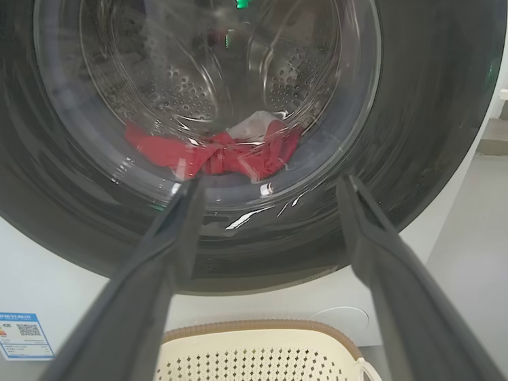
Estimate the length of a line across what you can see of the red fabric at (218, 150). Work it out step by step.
Real size ≈ 18.5 cm
Endpoints: (140, 151), (294, 150)
Size in pixels = sqrt((294 - 140)^2 + (151 - 150)^2) = 154 px
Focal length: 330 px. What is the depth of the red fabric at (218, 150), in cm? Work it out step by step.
Depth = focal length * real size / size in pixels = 330 * 18.5 / 154 = 39.6 cm
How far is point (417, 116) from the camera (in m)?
0.314
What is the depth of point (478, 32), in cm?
26.9
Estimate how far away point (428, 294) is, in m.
0.063
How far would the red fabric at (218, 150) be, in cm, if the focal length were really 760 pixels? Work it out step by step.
Depth = focal length * real size / size in pixels = 760 * 18.5 / 154 = 91.3 cm
